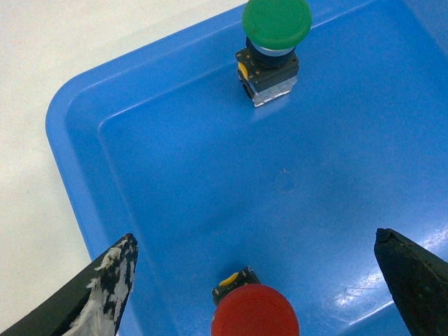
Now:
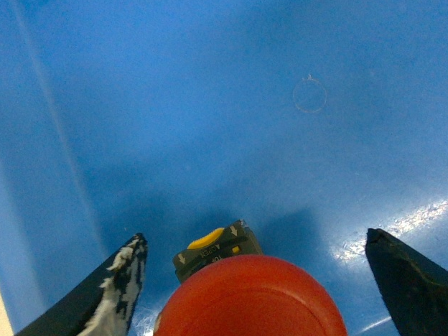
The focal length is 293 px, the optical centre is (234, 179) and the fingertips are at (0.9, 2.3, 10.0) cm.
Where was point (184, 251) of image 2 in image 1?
[217, 287]
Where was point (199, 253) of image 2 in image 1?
[226, 288]
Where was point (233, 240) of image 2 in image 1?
[244, 279]
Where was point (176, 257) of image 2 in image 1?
[213, 290]
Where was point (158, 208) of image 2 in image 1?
[197, 261]
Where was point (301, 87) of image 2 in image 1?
[280, 177]
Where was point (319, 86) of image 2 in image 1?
[291, 175]
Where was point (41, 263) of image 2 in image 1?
[139, 312]
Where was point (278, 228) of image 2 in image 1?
[273, 273]
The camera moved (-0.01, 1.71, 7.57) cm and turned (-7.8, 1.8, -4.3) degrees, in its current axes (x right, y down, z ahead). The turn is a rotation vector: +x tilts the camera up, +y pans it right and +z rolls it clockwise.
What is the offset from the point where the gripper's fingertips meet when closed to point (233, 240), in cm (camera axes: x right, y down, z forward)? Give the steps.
Same point in image 1: (244, 279)
Lens distortion: small
Corrected for the turn = (244, 279) rotated by (7.8, -1.8, 4.3) degrees = (229, 236)
Parallax in x = 229 - 233 = -4 px, too small to triangulate
Estimated depth ≈ 11.1 cm
Right of the camera = (x - centre x) * depth / focal length = (233 - 234) * 11.1 / 293 = 0.0 cm
Down from the camera = (y - centre y) * depth / focal length = (240 - 179) * 11.1 / 293 = 2.3 cm
From the fingertips = (right, down, depth) - fingertips = (0.0, 2.3, 11.1) - (0.9, 2.3, 10.0) = (-0.9, 0.0, 1.1) cm
Would the fingertips close on that exact spot? maybe
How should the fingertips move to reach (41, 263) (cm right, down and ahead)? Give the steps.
Same point in image 1: (139, 312)
Lens distortion: small
Corrected for the turn = (139, 312) rotated by (7.8, -1.8, 4.3) degrees = (126, 260)
Parallax in x = 126 - 41 = 85 px
Pixels from centre = 126 - 234 = -108 px
Depth = (focal length * move right - pixels from centre * move ahead) / parallax = (293 * (-0.01) - (-108) * 7.57) / 85 = (-2.93 - (-817.56)) / 85 = 814.63 / 85 = 9.6 cm
Right of the camera = (x - centre x) * depth / focal length = (41 - 234) * 9.6 / 293 = -6.3 cm
Down from the camera = (y - centre y) * depth / focal length = (263 - 179) * 9.6 / 293 = 2.8 cm
From the fingertips = (right, down, depth) - fingertips = (-6.3, 2.8, 9.6) - (0.9, 2.3, 10.0) = (-7.2, 0.5, -0.4) cm
Would the fingertips close on that exact spot? no
